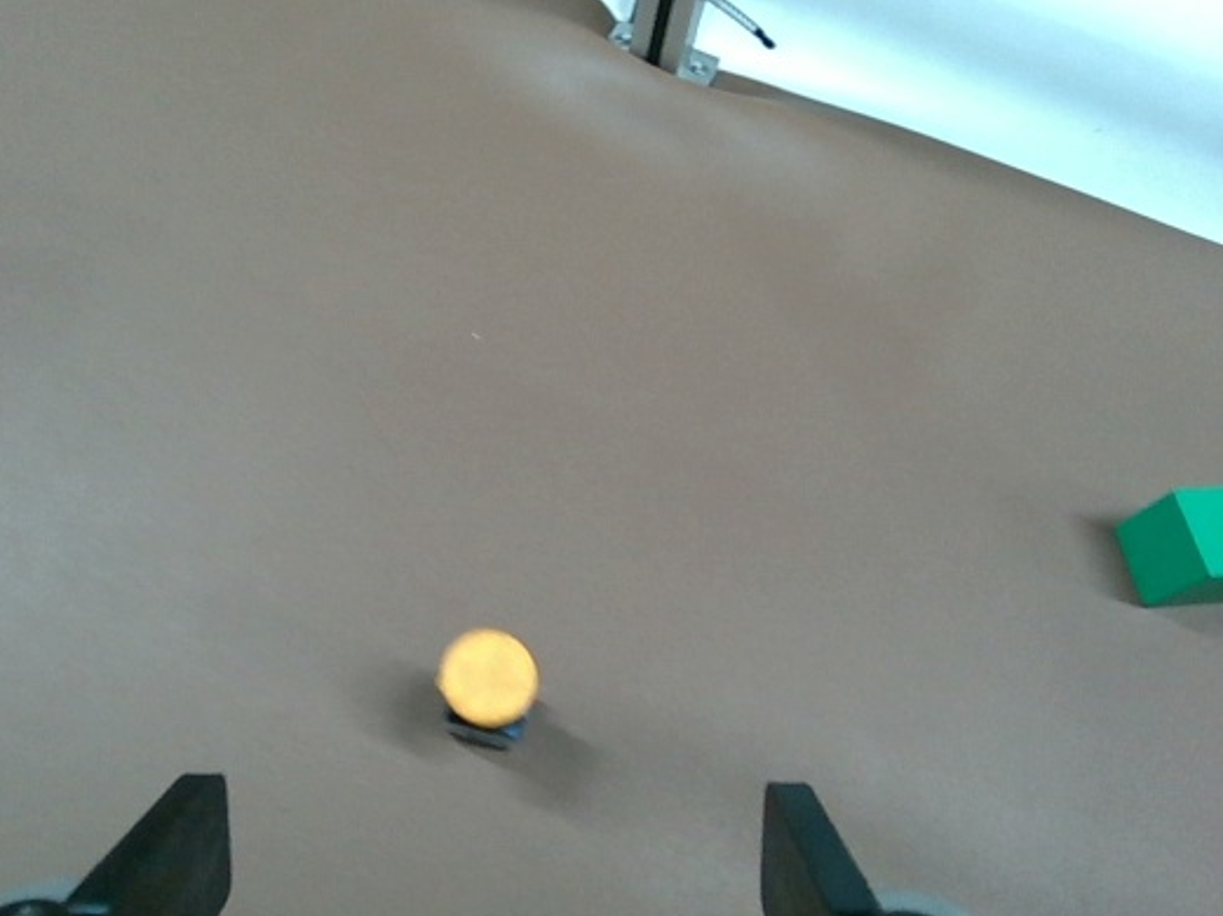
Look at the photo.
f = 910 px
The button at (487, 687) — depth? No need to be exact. around 14 inches
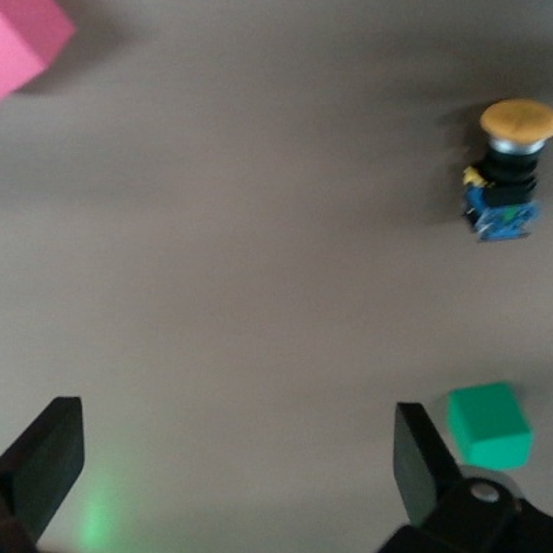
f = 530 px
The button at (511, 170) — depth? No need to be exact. around 12 inches
